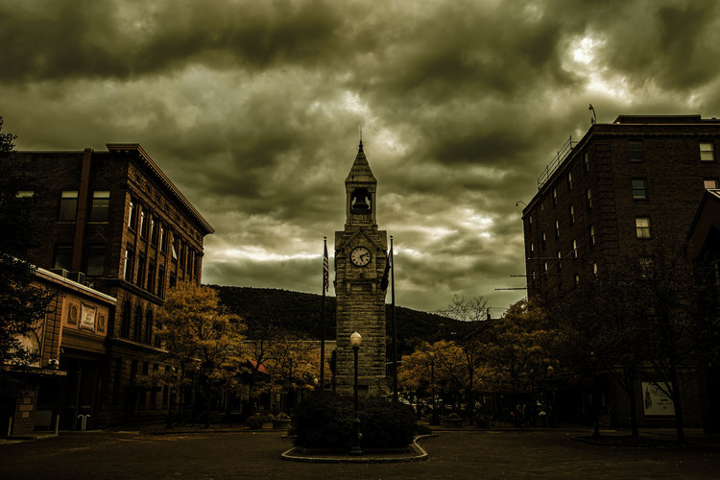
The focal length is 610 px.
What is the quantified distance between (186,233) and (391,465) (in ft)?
160

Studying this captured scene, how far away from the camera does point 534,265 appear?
217ft

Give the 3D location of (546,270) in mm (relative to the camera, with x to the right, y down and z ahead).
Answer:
(18500, 2996, 60750)

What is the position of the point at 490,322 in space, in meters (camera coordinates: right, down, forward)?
(14.86, 9.38, 70.06)

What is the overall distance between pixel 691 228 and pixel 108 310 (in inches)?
1486

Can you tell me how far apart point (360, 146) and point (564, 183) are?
20856 millimetres

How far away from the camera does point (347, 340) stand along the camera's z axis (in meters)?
40.0

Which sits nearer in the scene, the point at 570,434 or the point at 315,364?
the point at 570,434

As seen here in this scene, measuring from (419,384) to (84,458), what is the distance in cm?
4979

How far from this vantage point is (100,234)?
44.9 metres

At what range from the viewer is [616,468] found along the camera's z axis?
18.9 meters

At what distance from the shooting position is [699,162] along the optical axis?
47.2 meters

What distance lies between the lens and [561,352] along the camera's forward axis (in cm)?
3506

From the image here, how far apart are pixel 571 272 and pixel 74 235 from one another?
1580 inches

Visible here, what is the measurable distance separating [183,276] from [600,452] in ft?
157

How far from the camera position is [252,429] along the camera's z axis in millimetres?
41562

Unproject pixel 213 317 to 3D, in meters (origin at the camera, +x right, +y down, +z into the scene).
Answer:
(-10.88, 5.74, 45.56)

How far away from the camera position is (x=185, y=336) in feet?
145

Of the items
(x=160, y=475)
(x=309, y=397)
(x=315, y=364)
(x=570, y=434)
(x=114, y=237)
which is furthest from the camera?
(x=315, y=364)

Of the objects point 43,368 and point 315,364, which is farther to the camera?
point 315,364

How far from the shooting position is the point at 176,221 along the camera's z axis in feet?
197

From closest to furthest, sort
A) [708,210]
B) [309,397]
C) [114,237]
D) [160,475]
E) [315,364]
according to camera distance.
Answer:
[160,475], [309,397], [708,210], [114,237], [315,364]

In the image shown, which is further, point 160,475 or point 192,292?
point 192,292
